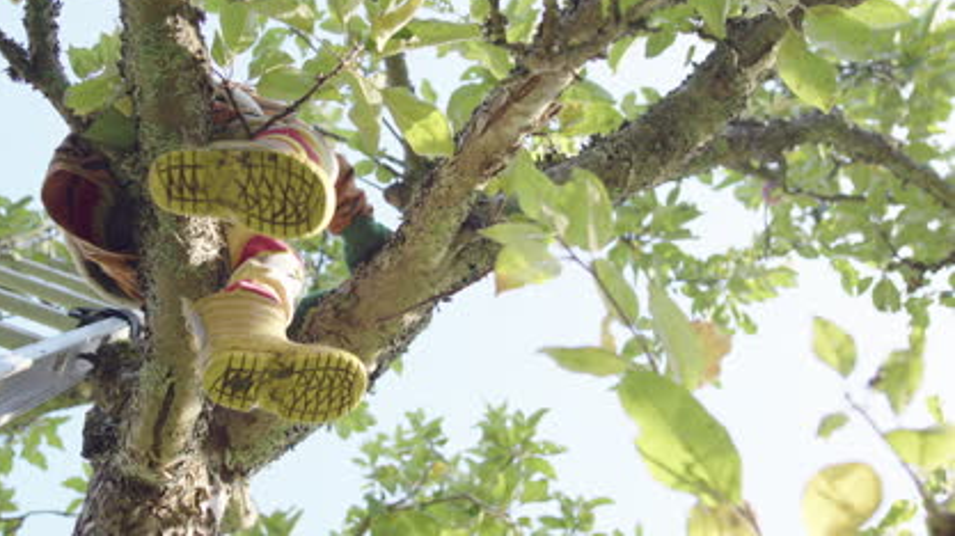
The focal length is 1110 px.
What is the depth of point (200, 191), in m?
1.192
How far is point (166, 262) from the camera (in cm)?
128.2
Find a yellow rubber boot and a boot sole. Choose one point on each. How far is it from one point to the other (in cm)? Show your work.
Yellow rubber boot: pixel (266, 344), depth: about 125.0 cm
Boot sole: pixel (243, 188), depth: about 122.3 cm
Offset in the image plane: about 17.6 cm
Depth offset = 125.0 - 122.3 = 2.7 cm
Total distance = sqrt(offset in the image plane^2 + depth offset^2) = sqrt(17.6^2 + 2.7^2) = 17.8 cm
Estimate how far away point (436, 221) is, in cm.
132.9
